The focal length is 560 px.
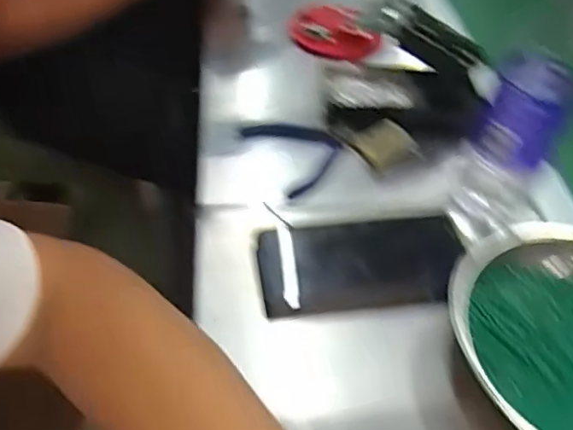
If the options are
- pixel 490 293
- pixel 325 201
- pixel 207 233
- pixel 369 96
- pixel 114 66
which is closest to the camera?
pixel 490 293

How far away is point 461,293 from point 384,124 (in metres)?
0.218

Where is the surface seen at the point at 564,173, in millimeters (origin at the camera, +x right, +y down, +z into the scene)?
(228, -34, 467)

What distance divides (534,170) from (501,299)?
0.408 ft

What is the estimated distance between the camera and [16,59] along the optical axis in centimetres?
95.8

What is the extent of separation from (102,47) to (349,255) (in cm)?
62.0

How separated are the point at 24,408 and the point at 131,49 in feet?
2.276

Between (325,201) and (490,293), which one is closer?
(490,293)

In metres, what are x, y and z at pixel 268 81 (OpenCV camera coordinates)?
(-0.026, -0.192, 0.795)

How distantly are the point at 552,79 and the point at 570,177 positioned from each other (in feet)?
0.297

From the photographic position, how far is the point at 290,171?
559mm

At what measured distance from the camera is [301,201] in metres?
0.500

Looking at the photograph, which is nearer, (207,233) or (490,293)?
(490,293)

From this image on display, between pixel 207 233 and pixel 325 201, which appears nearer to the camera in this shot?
pixel 207 233

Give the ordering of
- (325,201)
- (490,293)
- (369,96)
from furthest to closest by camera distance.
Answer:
(369,96)
(325,201)
(490,293)

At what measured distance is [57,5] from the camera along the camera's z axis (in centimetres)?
80.1

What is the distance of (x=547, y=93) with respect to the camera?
16.58 inches

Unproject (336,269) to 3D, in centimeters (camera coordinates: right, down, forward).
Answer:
(3.8, 4.1, 43.6)

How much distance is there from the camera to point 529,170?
1.523ft

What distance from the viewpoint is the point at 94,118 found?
0.975 meters

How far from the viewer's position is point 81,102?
0.970 metres

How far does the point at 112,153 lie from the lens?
1.011m

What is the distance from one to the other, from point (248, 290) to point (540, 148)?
256mm
